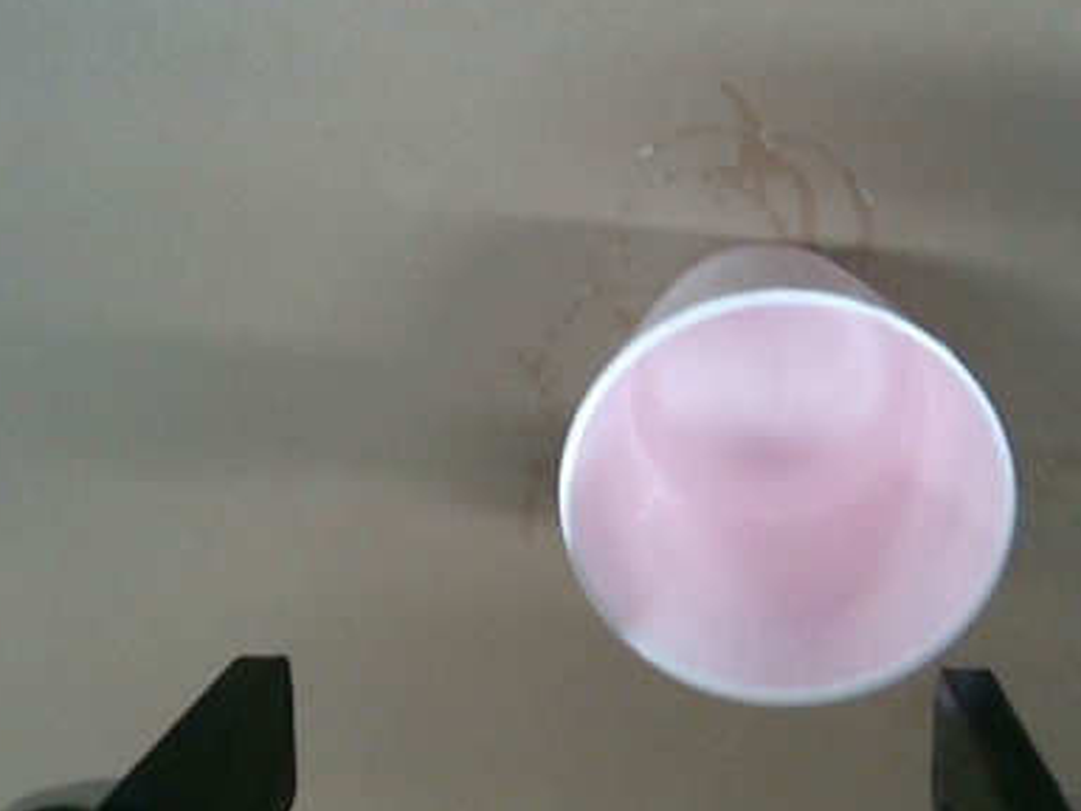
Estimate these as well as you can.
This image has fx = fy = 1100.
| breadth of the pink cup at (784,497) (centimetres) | 8 |
